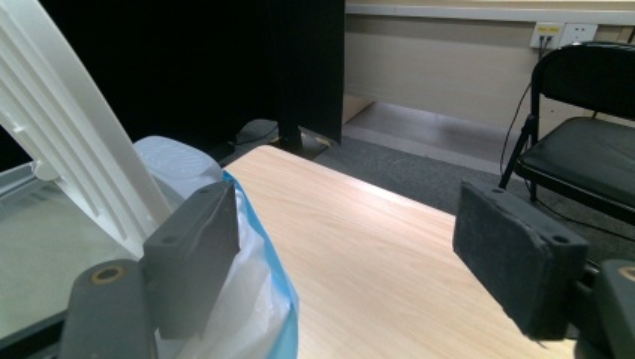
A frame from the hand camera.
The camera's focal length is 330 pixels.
The point at [315, 274] sits 0.42 meters from the camera.
In this image, the point at [592, 102] is behind the point at [313, 262] by roughly 0.32 meters.
Looking through the camera, the point at [193, 100] is about 1.42 meters away.
The depth of the point at [502, 71] is 1.28 meters.
The real-world distance between the point at [502, 71] and the point at [313, 262] is approximately 1.24 meters.
The picture puts the point at [409, 293] at a depth of 0.38 meters.
The range from the camera to the point at [321, 159] is 1.79 meters.
